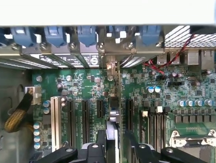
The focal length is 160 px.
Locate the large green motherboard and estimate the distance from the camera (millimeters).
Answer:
(198,93), 226 millimeters

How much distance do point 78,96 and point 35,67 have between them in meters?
0.069

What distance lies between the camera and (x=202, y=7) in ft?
0.233

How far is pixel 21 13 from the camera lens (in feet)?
0.214

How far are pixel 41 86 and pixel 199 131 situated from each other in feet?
0.779

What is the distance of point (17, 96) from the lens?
0.190m

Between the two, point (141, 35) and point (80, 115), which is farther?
point (80, 115)

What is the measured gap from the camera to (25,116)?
200mm

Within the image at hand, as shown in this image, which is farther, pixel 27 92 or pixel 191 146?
pixel 191 146

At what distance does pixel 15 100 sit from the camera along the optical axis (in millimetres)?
184

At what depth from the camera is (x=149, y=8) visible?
69 mm

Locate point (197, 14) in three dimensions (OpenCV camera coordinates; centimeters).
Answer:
(4.0, -3.0, 7.1)

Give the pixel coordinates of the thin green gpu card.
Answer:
(113, 108)

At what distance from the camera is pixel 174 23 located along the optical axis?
7.1cm

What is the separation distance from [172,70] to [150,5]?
170 millimetres

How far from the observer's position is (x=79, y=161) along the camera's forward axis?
0.091m

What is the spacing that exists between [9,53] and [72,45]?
0.045 metres

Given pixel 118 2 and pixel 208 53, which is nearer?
pixel 118 2

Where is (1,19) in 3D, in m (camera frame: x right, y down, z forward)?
(-0.045, -0.026, 0.065)
